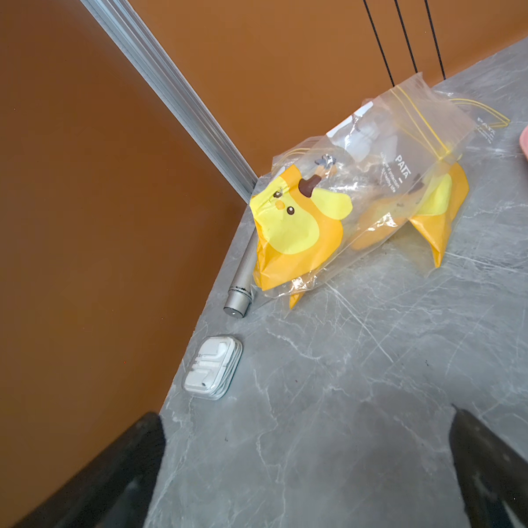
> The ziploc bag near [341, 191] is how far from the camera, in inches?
10.7 in
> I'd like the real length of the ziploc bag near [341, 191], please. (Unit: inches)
7.2 in
